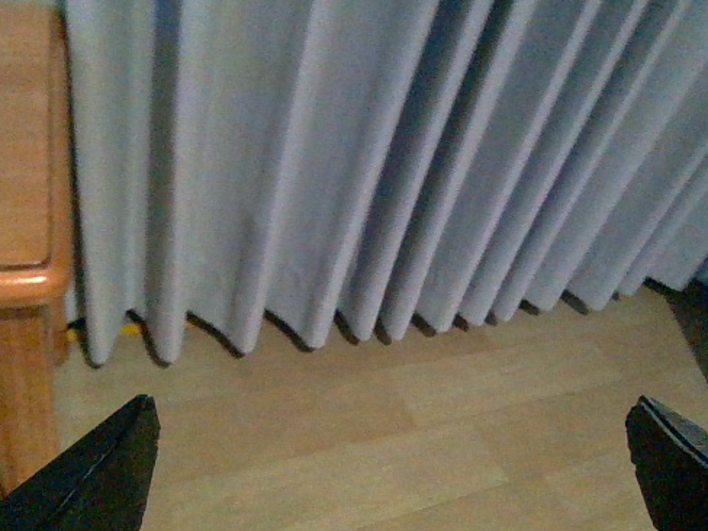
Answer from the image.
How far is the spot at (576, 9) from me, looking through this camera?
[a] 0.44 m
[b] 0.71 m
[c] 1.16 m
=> [b]
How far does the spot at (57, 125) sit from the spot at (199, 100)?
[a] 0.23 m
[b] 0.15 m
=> [a]
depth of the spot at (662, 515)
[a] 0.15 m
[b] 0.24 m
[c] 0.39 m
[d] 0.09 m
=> [d]
